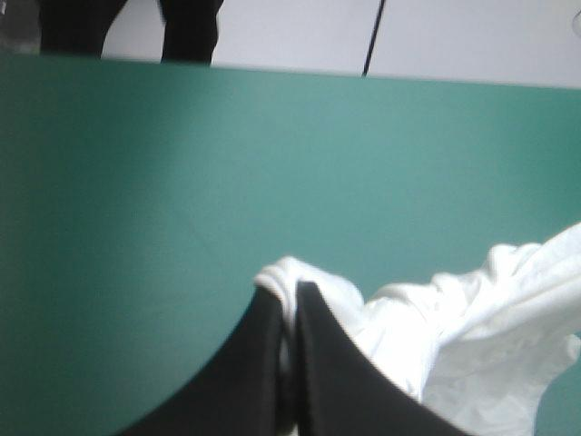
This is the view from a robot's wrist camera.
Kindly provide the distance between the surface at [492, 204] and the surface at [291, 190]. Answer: about 29.6 cm
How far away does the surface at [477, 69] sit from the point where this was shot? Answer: about 188.3 cm
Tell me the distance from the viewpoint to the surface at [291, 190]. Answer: about 56.4 cm
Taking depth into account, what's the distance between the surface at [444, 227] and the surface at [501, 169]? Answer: about 16.4 cm
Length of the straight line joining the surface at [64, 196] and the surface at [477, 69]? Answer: about 181.4 cm
